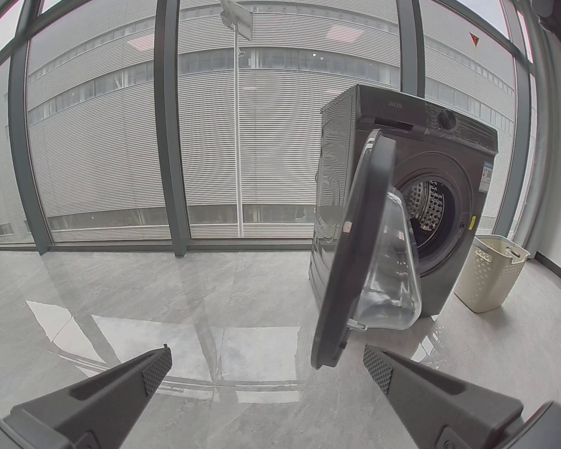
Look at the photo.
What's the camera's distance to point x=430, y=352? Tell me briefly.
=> Roughly 622 mm.
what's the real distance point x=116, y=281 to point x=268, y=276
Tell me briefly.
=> It's about 895 mm.
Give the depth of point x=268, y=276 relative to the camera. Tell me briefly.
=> Its depth is about 1095 mm.
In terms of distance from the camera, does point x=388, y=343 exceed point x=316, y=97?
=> No.
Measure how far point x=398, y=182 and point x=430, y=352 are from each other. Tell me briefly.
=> 662 mm or so.
